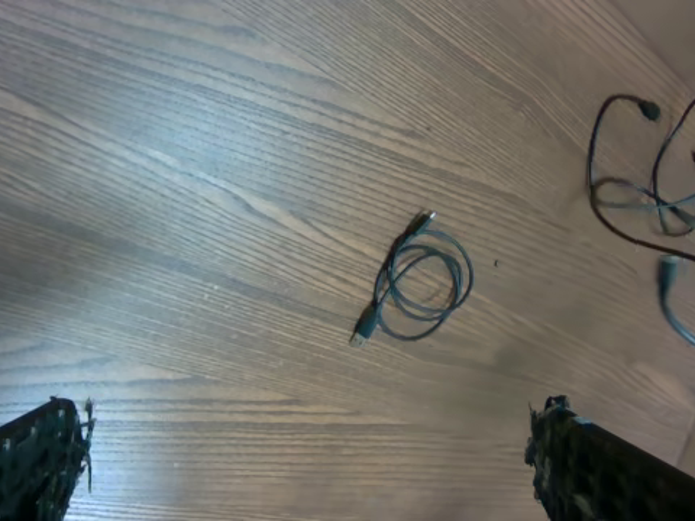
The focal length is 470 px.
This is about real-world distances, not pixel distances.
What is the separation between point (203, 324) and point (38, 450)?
321 mm

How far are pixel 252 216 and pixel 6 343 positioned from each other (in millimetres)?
206

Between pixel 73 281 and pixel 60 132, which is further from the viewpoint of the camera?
pixel 73 281

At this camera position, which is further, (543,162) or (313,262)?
(543,162)

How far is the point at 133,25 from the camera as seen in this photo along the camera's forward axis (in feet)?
1.068

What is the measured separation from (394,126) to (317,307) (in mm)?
186

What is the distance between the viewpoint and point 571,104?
0.566 meters

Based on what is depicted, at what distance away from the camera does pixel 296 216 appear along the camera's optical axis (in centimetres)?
41.6

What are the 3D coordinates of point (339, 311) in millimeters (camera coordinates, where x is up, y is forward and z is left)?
(-50, 457, 9)

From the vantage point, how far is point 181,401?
0.393 m

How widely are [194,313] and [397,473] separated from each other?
30.7cm

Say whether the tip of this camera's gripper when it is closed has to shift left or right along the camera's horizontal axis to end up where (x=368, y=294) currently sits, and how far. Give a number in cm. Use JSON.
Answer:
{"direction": "right", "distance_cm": 2.8}

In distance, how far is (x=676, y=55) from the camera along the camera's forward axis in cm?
63.4

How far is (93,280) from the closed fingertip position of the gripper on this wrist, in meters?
0.309

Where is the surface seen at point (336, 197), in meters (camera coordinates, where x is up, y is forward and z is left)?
(0.058, 0.433, 0.011)

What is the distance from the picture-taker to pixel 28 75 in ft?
0.981

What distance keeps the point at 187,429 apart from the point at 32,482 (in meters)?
0.352

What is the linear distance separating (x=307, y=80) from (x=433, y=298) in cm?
25.8

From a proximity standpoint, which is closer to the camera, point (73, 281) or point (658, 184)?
point (73, 281)

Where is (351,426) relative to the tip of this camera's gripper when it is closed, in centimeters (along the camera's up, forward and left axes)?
(-13.8, 39.5, -1.1)

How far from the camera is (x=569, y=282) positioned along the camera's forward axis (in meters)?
0.623

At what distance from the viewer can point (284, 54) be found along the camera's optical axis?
0.385 m

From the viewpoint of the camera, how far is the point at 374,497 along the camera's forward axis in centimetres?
52.3

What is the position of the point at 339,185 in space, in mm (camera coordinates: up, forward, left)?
(68, 432, 8)

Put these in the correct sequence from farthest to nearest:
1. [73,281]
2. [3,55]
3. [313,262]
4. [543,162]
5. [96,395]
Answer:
1. [543,162]
2. [313,262]
3. [96,395]
4. [73,281]
5. [3,55]

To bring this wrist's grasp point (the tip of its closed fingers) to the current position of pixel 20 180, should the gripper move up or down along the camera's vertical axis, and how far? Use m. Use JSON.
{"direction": "up", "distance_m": 0.089}

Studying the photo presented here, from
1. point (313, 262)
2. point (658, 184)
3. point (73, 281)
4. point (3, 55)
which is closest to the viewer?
point (3, 55)
